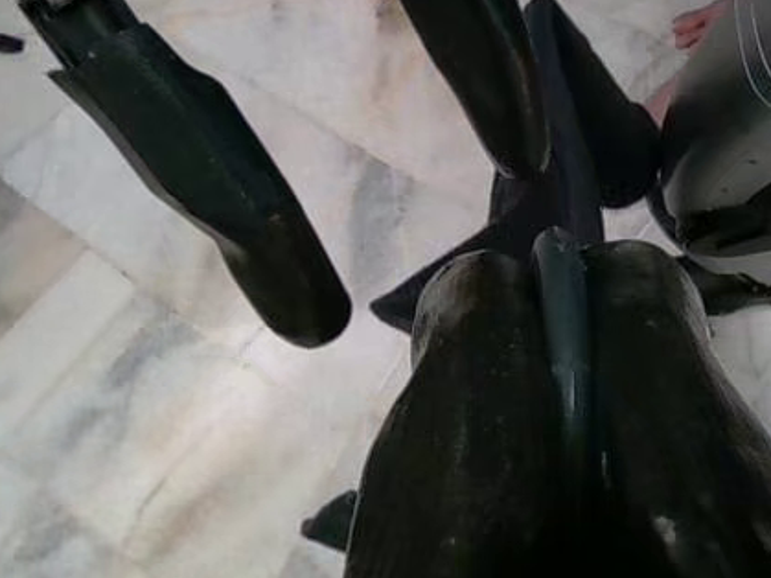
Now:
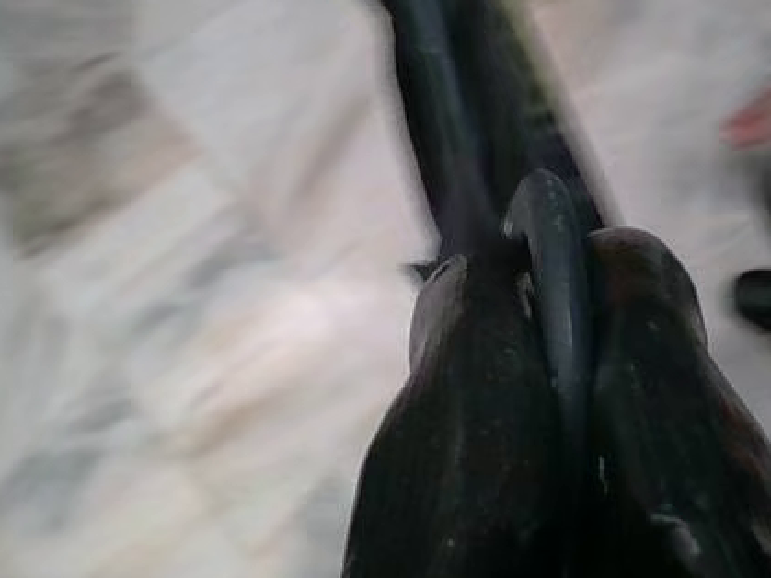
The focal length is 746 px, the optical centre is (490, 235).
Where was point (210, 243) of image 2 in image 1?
[122, 338]
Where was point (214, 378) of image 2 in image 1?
[157, 476]
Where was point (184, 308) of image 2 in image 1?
[109, 410]
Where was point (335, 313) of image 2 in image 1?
[269, 384]
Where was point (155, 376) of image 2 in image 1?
[93, 487]
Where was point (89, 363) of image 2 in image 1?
[17, 490]
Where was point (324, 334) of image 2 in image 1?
[262, 407]
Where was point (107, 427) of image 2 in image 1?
[53, 552]
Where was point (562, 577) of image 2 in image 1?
on the gripper
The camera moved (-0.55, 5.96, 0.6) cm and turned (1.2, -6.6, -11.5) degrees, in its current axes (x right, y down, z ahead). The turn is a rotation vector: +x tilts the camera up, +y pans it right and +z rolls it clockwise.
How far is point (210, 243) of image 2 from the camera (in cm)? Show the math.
Match in image 1: (122, 338)
Lens distortion: small
Corrected for the turn = (122, 338) rotated by (-1.2, 6.6, 11.5) degrees = (209, 285)
Shift in y = 285 − 243 = 42 px
Pixels from centre = 285 − 235 = 50 px
Depth = (focal length × move down − pixels from centre × move ahead) ÷ shift = (746 × 5.96 − 50 × 0.6) ÷ 42 = (4446.16 − 30) ÷ 42 = 4416.16 ÷ 42 = 105.1 cm
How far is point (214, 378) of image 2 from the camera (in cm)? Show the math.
Match in image 1: (157, 476)
Lens distortion: small
Corrected for the turn = (157, 476) rotated by (-1.2, 6.6, 11.5) degrees = (213, 421)
Shift in y = 421 − 378 = 43 px
Pixels from centre = 421 − 235 = 186 px
Depth = (focal length × move down − pixels from centre × move ahead) ÷ shift = (746 × 5.96 − 186 × 0.6) ÷ 43 = (4446.16 − 111.6) ÷ 43 = 4334.56 ÷ 43 = 100.8 cm
